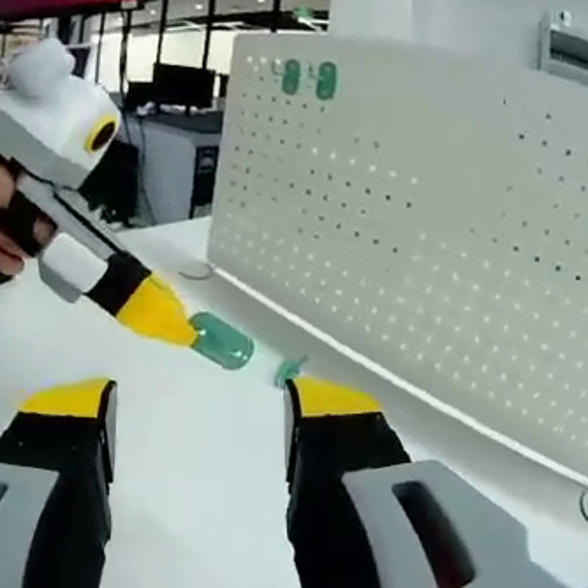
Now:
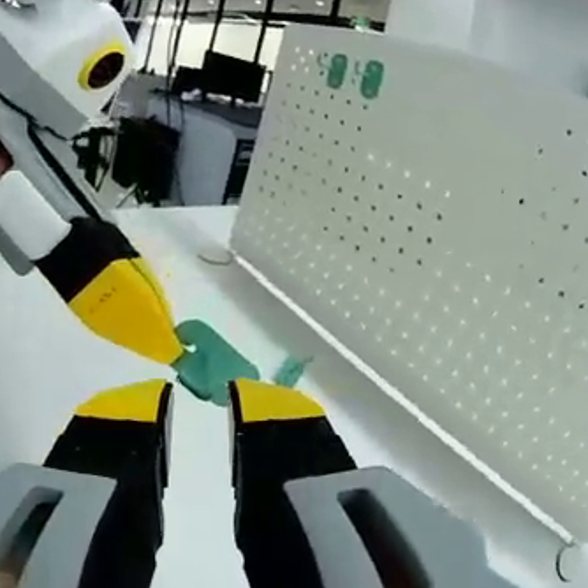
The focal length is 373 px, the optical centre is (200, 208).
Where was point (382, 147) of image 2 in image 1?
[345, 145]
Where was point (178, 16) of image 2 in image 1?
[121, 31]
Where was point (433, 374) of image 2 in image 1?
[427, 351]
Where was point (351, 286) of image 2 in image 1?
[332, 281]
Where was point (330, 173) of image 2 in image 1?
[296, 177]
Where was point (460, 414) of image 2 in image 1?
[458, 385]
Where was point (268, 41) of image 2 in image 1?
[214, 45]
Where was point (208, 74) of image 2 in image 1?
[159, 86]
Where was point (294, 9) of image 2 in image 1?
[236, 9]
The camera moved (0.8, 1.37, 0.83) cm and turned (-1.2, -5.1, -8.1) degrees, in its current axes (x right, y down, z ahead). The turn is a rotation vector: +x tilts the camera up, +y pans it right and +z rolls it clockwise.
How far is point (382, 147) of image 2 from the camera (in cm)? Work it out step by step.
In image 1: (345, 145)
Lens distortion: too large to triangulate
Depth by eye ≈ 37.2 cm
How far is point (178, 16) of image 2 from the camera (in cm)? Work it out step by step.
In image 1: (121, 31)
Lens distortion: too large to triangulate
Depth by eye ≈ 543.7 cm
